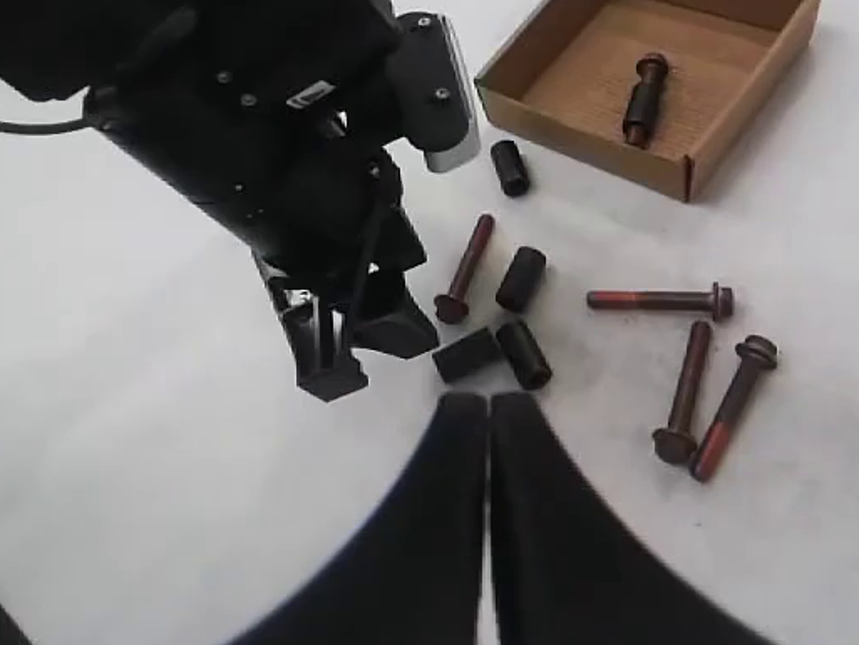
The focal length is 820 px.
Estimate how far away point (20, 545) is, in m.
0.428
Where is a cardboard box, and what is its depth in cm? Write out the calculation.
Position in the image: (580, 138)
Edge pixels: (539, 8), (767, 100)
Span in the image = sqrt((767 - 539)^2 + (100 - 8)^2) = 246 px
Real span: about 15.6 cm
Distance = focal length * real span / span in the image = 820 * 15.6 / 246 = 52.0 cm
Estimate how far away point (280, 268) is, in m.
0.330
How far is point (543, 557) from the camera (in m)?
0.076
